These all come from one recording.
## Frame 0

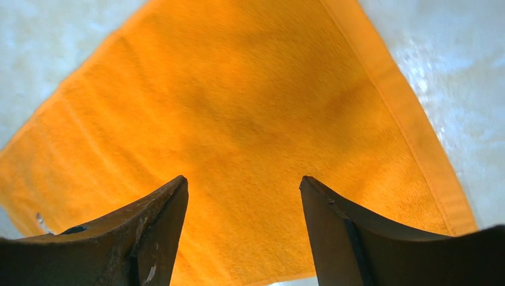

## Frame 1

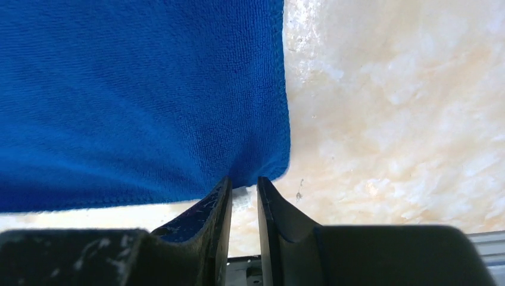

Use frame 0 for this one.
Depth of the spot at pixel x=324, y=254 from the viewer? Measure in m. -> 0.106 m
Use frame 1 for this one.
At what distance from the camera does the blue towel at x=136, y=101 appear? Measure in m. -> 0.127 m
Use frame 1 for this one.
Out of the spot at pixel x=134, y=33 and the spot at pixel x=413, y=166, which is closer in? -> the spot at pixel x=134, y=33
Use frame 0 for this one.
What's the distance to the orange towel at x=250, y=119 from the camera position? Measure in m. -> 0.188 m
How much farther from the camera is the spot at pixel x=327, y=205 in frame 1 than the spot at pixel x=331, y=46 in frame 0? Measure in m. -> 0.045 m
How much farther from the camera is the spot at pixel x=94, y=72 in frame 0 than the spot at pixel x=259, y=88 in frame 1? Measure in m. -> 0.095 m
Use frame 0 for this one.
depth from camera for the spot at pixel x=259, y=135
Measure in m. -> 0.190 m
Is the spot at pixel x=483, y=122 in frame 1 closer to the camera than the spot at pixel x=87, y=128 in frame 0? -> yes
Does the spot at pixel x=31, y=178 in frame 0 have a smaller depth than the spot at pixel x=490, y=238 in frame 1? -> no
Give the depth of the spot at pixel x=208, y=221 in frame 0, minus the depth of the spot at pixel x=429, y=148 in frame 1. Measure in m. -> 0.067 m
